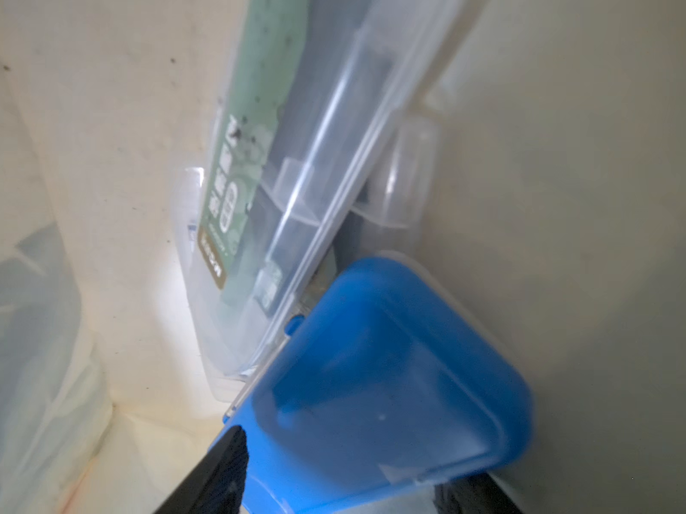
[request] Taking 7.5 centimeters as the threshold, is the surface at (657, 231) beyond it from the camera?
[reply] no
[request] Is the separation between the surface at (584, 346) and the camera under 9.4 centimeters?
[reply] yes
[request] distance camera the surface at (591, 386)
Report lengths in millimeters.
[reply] 61 millimeters
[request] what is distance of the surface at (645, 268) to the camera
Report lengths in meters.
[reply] 0.05 meters
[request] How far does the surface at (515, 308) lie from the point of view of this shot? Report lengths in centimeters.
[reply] 7 centimeters
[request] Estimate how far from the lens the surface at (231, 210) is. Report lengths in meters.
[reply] 0.10 meters
